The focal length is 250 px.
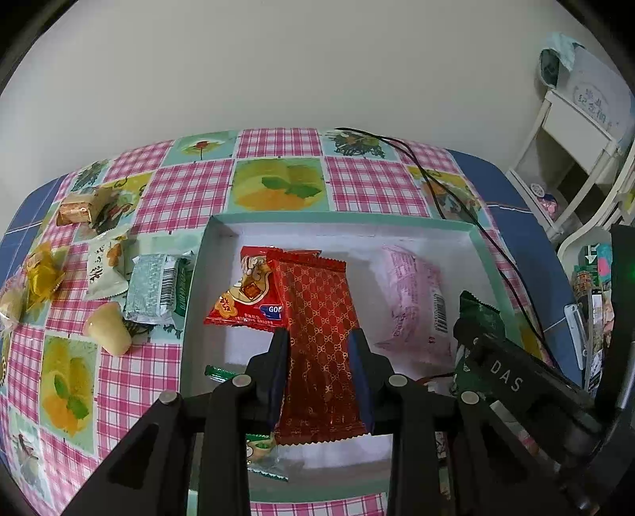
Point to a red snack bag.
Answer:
(242, 294)

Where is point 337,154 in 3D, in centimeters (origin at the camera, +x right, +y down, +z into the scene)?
(2.8, -14.8, 32.7)

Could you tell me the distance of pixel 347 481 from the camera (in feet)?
0.394

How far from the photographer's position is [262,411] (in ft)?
0.210

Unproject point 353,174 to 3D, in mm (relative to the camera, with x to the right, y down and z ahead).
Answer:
(46, -108, 302)

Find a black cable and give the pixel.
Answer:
(448,190)

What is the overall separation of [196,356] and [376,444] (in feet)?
0.492

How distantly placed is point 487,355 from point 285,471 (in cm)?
15.1

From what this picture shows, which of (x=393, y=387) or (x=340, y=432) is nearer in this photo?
(x=393, y=387)

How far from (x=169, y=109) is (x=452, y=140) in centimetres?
53.3

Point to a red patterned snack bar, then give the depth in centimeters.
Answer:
[317,329], 12.8 centimeters

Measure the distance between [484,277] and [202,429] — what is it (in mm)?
282

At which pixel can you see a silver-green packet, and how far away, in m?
(158, 288), 0.170 m

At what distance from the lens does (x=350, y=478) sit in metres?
0.122

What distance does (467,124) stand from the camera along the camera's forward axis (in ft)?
1.244

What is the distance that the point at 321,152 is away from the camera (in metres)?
0.327

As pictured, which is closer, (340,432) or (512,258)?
(340,432)

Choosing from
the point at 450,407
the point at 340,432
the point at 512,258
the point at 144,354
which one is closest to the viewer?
the point at 450,407

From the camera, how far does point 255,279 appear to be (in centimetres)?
15.2

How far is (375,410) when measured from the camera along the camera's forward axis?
0.065m

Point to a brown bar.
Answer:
[79,208]

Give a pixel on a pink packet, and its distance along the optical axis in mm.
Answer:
(415, 302), 167 mm

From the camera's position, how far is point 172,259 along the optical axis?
0.183 metres
